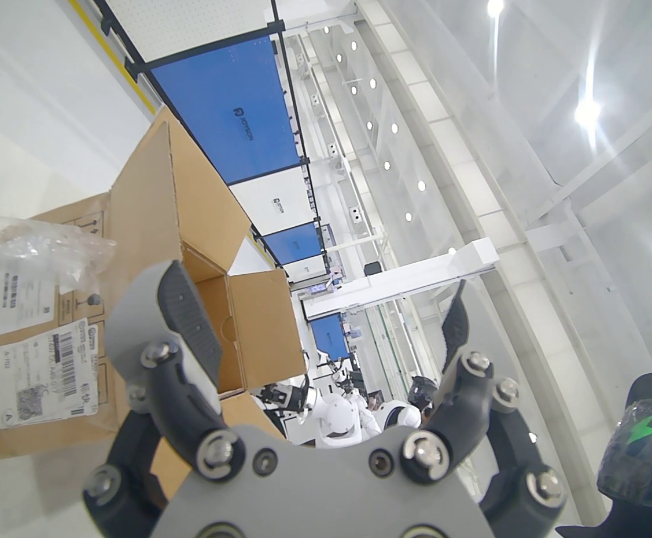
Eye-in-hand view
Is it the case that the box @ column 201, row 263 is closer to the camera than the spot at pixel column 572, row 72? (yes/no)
Yes.
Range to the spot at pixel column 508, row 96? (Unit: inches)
About 169.6 in.
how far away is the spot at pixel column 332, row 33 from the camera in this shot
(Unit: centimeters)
Roughly 776.2 cm.
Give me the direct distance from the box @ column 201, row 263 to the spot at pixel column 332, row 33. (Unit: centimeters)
My estimate is 1003.5 cm.
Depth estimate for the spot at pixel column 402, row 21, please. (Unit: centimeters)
Looks like 593.7 cm.
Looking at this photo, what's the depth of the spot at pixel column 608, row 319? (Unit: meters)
3.828 m.
